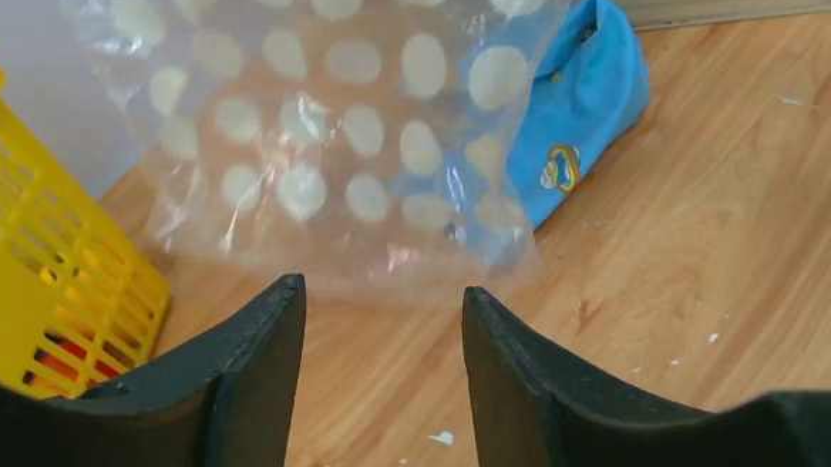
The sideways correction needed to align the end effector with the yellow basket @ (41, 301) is 8.6 inches left.
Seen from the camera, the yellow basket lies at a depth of 13.7 inches.
